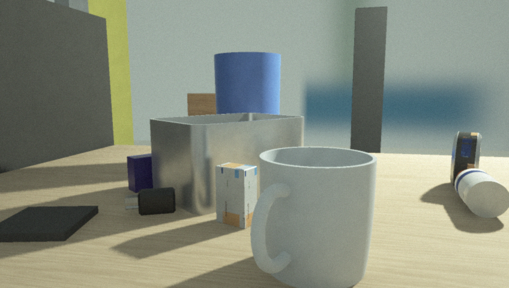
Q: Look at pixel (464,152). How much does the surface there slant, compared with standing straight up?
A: 25 degrees
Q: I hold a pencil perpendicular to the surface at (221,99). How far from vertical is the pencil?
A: 89 degrees
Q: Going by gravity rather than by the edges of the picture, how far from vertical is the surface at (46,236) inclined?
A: 0 degrees
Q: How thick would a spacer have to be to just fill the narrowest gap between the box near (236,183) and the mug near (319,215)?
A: 5 cm
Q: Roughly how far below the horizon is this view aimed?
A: 9 degrees
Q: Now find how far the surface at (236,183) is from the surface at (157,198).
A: 11 cm
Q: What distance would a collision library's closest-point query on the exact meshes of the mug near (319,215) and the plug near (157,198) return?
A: 15 cm
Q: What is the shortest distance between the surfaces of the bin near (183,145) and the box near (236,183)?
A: 2 cm
